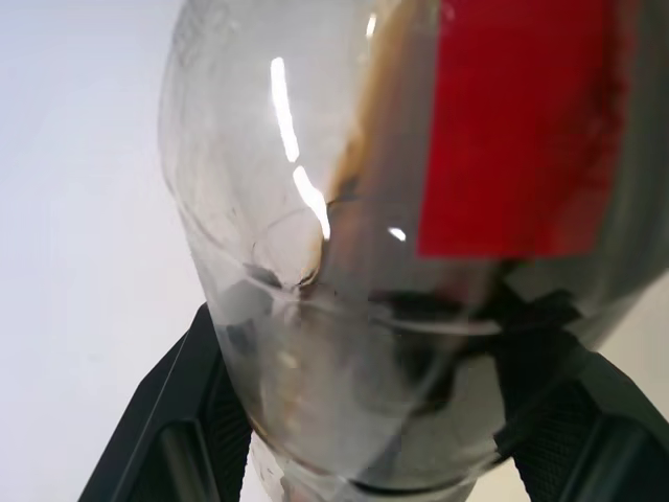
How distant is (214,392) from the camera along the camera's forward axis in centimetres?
6.5

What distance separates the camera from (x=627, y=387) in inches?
2.92

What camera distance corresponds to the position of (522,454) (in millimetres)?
80

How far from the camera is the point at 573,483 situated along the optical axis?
68 mm

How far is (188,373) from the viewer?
0.07 metres
